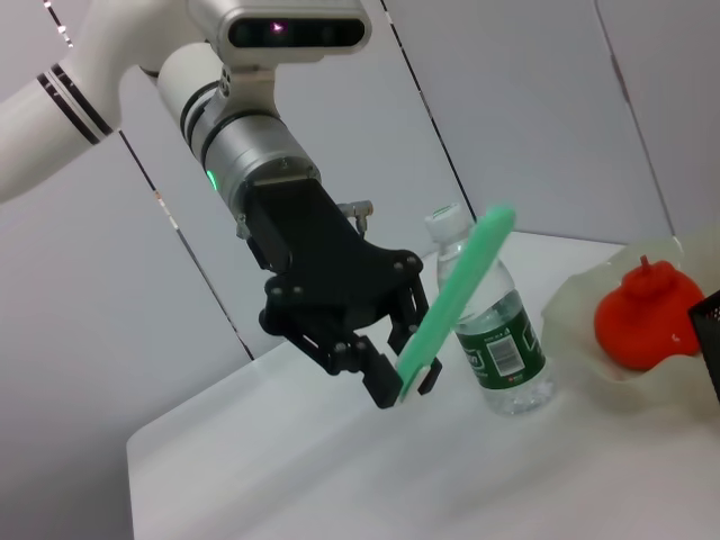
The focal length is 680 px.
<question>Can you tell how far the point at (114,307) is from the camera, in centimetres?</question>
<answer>91.5 cm</answer>
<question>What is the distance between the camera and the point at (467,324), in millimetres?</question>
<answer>540 mm</answer>
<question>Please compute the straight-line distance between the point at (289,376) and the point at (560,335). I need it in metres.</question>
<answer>0.408 m</answer>
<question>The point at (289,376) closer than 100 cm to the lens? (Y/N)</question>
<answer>Y</answer>
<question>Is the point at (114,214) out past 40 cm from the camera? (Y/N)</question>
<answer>Y</answer>
